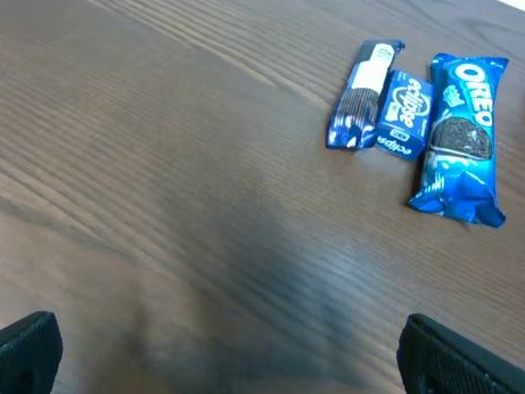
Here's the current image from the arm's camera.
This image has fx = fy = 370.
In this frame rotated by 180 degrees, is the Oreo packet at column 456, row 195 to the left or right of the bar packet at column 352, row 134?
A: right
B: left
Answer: B
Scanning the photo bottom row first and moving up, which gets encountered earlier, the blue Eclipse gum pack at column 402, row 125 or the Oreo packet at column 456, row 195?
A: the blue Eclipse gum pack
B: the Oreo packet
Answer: B
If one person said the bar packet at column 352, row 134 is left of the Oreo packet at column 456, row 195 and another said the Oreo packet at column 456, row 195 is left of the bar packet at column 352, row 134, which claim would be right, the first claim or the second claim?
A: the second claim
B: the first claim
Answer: B
